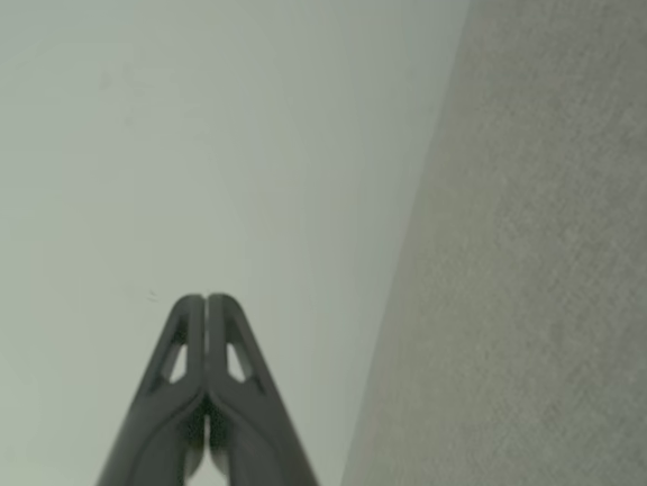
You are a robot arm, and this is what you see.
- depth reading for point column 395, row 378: 0.42 m
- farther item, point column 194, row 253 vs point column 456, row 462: Point column 194, row 253
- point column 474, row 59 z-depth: 0.32 m
